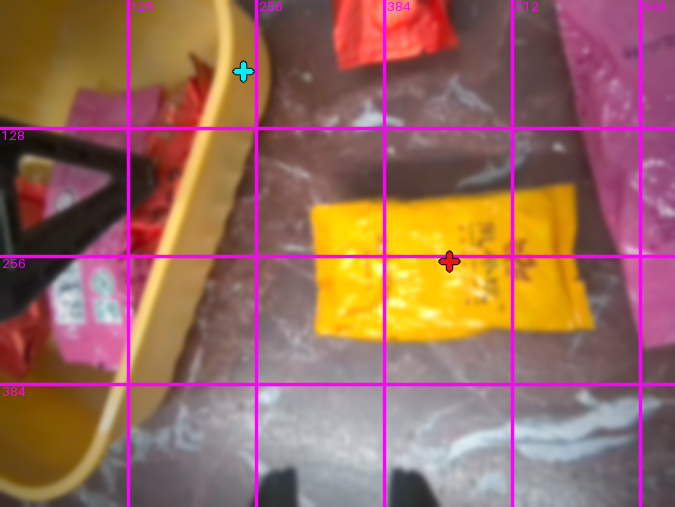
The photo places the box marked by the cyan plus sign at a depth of 23 cm.
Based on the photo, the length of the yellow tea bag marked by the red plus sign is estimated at 11 cm.
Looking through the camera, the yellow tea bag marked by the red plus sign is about 21 cm away.
